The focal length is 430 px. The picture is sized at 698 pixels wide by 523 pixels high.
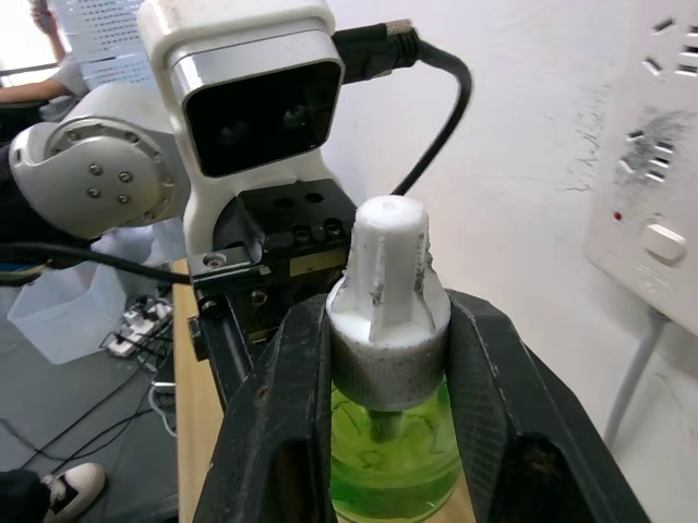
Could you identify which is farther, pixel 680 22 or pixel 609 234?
pixel 609 234

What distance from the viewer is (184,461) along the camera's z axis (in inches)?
14.59

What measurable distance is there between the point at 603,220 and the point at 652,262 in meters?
0.029

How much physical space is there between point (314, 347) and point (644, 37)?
0.180m

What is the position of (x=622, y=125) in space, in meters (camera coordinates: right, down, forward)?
(0.118, -0.059, 0.182)

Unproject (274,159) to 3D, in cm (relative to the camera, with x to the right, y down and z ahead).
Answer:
(-2.3, -3.1, 13.1)

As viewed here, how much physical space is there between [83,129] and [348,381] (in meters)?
0.173

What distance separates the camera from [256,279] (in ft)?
0.437

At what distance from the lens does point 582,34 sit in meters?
0.220

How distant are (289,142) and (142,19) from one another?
0.047 meters

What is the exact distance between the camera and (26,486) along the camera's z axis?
0.867 m

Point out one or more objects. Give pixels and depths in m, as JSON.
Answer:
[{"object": "white ribbed cap", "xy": [381, 283], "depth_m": 0.079}]

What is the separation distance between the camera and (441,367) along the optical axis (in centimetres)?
8.8

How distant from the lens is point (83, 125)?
18.4 centimetres

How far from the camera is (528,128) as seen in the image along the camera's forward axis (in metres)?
0.279

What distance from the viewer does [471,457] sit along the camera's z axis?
7.3cm

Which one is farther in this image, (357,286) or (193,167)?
(193,167)
